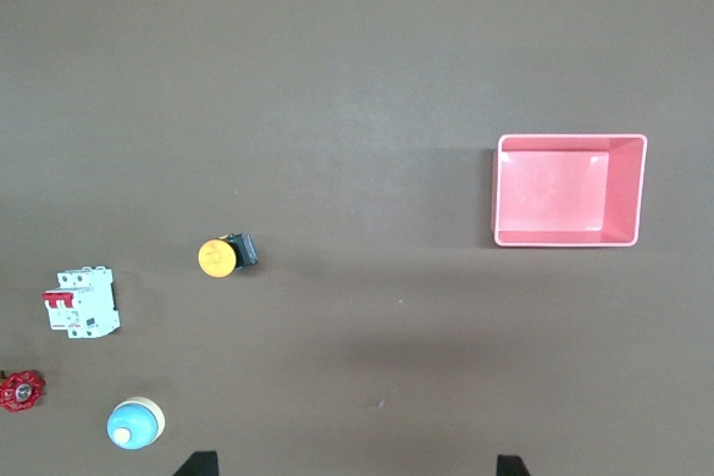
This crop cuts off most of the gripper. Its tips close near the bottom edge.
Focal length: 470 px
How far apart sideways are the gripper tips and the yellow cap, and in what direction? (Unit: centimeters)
16.9 cm left
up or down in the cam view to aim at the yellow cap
up
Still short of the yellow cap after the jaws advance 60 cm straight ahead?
no
